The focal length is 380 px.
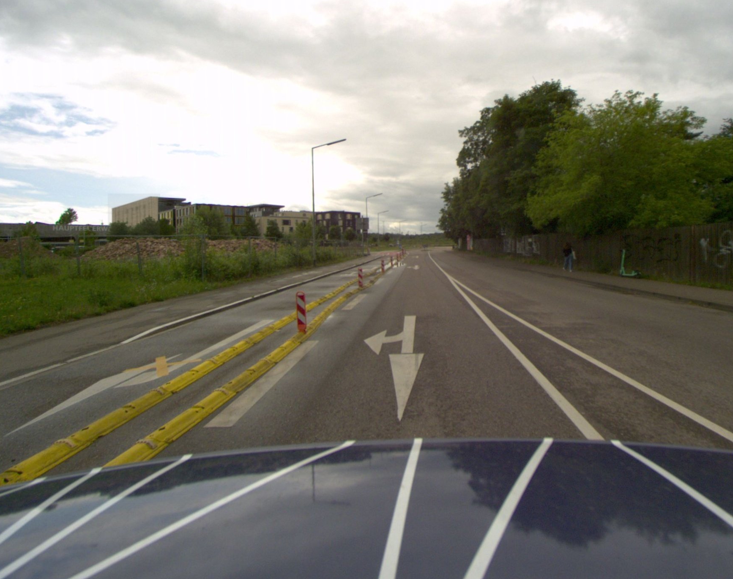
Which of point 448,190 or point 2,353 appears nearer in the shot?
point 2,353

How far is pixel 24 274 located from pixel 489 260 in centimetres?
2876

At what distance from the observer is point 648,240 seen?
13932mm

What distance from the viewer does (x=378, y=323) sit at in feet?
27.4

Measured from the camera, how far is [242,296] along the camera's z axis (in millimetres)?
13325

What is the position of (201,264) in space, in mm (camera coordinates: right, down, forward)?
(-5955, -1006, 15297)

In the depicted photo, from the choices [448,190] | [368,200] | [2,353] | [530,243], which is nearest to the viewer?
[2,353]

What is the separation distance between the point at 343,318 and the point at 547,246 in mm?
19284

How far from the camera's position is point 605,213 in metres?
14.9

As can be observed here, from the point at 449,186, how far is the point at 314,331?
61.2 meters

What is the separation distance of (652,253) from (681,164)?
3.57m

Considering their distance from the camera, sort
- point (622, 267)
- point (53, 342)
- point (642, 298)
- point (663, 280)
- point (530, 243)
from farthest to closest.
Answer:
point (530, 243) > point (622, 267) > point (663, 280) > point (642, 298) > point (53, 342)

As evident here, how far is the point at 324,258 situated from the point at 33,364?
25434mm

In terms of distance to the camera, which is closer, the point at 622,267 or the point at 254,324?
the point at 254,324

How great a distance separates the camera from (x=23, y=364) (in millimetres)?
6709

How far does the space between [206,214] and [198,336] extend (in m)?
67.7

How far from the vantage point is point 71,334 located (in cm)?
855

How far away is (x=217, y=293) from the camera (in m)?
14.3

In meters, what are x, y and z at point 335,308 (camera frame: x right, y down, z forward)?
(-0.70, 0.45, 10.23)

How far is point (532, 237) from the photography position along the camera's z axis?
25908mm

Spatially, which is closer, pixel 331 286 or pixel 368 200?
pixel 331 286

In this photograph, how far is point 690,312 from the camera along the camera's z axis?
334 inches

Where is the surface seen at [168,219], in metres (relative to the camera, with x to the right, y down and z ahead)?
(-34.60, -13.00, 73.59)
